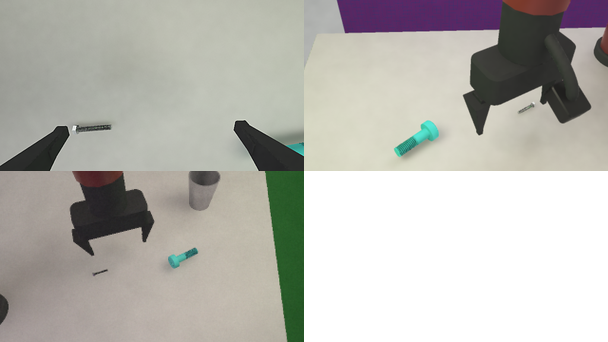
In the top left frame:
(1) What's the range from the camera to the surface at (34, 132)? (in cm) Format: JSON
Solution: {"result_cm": 16.7}
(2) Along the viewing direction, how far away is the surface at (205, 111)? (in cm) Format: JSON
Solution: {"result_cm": 16.1}
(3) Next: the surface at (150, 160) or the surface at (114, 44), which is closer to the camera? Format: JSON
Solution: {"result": "surface at (114, 44)"}
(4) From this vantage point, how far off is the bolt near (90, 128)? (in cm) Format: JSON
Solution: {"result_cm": 15.9}
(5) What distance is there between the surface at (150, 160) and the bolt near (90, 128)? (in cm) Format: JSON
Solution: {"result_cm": 7.0}
